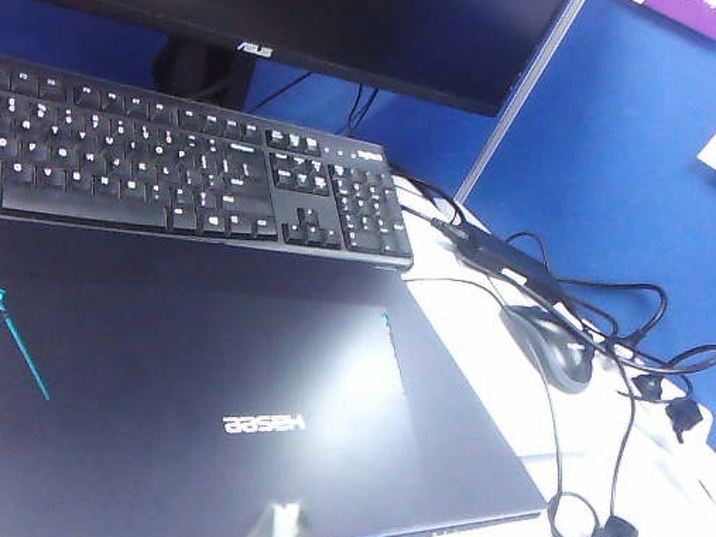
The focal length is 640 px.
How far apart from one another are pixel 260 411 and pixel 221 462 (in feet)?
0.142

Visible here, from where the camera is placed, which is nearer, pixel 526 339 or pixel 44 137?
pixel 44 137

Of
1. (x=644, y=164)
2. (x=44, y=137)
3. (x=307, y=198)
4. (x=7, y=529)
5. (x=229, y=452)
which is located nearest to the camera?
(x=7, y=529)

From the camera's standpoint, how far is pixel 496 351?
57.8 centimetres

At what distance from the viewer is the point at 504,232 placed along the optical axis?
906 mm

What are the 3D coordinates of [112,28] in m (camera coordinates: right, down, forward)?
(-0.222, -0.216, 0.574)

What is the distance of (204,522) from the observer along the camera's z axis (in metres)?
0.296

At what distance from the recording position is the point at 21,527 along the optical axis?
10.19 inches

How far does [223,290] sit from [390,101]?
47.6cm

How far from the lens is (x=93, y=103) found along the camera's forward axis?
19.63 inches

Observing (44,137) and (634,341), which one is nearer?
(44,137)

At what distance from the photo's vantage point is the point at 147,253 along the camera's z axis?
42.7 cm

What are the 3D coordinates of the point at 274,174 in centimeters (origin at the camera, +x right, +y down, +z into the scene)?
(-7.5, -8.4, 57.0)

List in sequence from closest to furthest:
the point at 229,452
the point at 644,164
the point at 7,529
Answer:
the point at 7,529 → the point at 229,452 → the point at 644,164

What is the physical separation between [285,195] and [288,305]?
0.148 meters

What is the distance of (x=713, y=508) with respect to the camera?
1.779 feet

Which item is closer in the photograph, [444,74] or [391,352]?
[391,352]

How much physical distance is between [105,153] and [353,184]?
235mm

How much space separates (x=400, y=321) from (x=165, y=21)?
287 millimetres

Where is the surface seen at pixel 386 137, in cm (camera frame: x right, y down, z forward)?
(3.8, -17.8, 86.9)

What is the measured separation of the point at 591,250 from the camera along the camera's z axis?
2.622 feet

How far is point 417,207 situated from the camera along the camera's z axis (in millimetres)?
771

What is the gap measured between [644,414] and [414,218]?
12.00 inches
